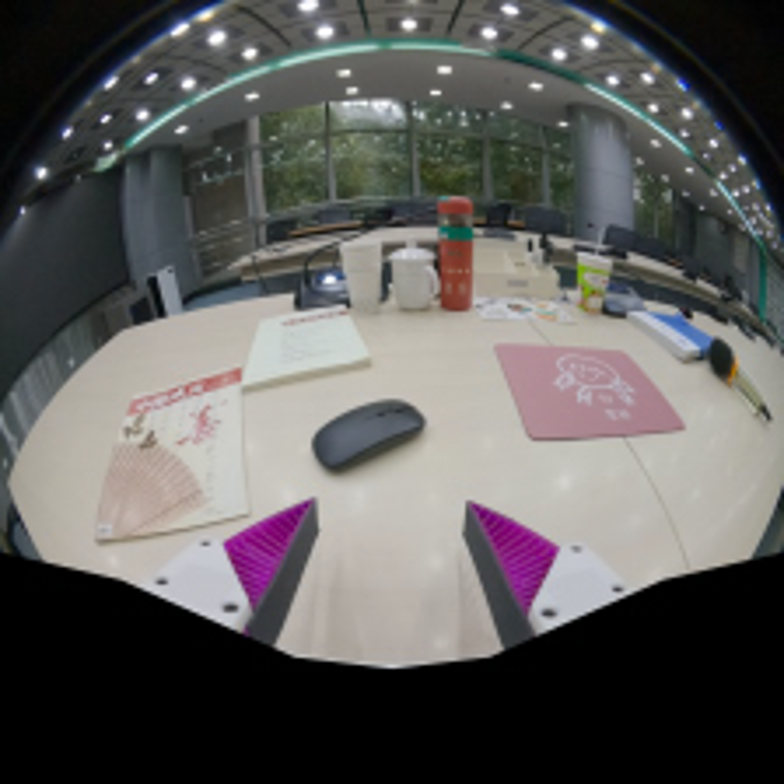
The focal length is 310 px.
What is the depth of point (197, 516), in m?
0.215
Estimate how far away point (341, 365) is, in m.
0.406
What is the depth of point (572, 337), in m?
0.474
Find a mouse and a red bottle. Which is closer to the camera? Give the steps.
Mouse: pixel (362, 435), depth: about 27.3 cm
Red bottle: pixel (456, 215), depth: about 47.6 cm
Comparison: 27.3 < 47.6
Answer: mouse
